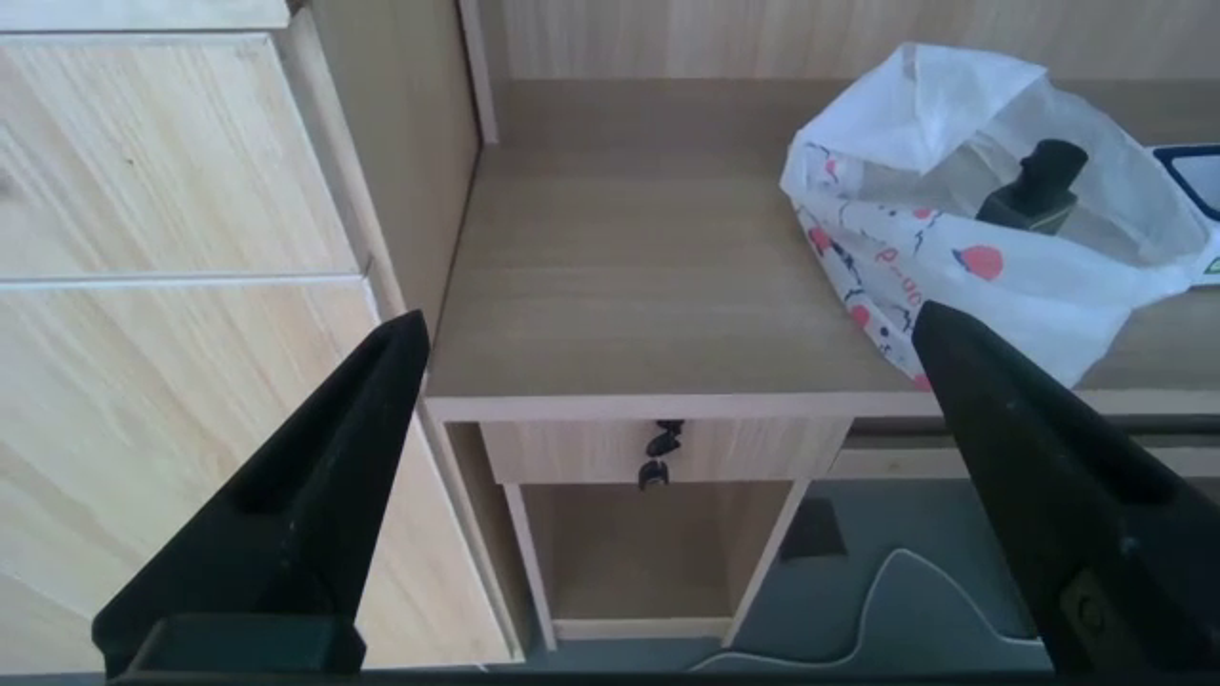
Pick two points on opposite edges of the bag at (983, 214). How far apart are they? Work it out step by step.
Physical size ≈ 29.4 cm
Edge pixels: (865, 74), (1102, 355)
Apparent size = sqrt((1102 - 865)^2 + (355 - 74)^2) = 368 px
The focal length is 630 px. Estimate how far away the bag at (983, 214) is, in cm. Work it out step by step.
Depth = focal length * physical size / apparent size = 630 * 29.4 / 368 = 50.3 cm
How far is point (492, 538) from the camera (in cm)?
69.0
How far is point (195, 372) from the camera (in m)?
0.418
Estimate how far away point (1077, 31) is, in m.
0.688
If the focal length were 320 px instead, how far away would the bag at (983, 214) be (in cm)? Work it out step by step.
Depth = focal length * physical size / apparent size = 320 * 29.4 / 368 = 25.6 cm
